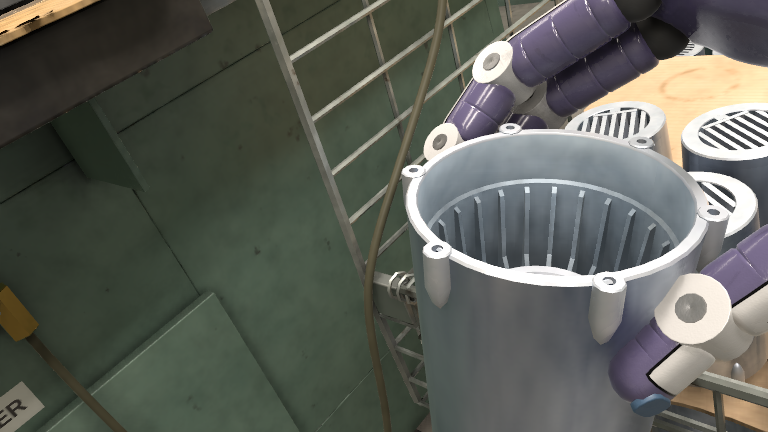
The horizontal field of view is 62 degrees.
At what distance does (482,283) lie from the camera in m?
0.162

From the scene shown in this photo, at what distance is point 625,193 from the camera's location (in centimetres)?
21.5

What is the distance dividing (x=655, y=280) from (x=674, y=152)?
55.9 centimetres

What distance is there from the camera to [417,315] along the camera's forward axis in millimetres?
534

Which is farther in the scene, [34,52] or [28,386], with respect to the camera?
[28,386]

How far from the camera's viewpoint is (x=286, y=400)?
789 millimetres

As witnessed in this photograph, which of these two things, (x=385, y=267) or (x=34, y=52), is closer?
(x=34, y=52)

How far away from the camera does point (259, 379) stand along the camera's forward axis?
0.735 meters

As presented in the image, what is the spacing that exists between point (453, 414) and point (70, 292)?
1.614ft

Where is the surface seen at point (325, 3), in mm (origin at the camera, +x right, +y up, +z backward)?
(-69, 250, -746)

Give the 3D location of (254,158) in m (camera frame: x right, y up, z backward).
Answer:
(-0.144, 0.064, -0.707)

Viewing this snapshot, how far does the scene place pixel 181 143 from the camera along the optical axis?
643mm

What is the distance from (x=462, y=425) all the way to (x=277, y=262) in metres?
0.566

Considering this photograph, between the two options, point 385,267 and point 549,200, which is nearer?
point 549,200

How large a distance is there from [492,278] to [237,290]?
0.592m

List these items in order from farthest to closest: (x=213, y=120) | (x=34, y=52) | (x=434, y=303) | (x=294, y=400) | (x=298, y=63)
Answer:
(x=294, y=400)
(x=298, y=63)
(x=213, y=120)
(x=34, y=52)
(x=434, y=303)

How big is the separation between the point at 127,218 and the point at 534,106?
48.7cm

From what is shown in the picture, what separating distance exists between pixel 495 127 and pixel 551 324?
9.2 cm

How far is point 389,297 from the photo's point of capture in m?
0.553

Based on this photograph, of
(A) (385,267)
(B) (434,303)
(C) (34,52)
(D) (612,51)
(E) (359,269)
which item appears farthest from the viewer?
(A) (385,267)

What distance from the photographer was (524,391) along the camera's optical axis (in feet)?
0.583

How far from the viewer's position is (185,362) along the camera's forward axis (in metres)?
0.663

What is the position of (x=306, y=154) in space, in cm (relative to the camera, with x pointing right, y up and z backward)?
(-9.3, 7.3, -75.7)
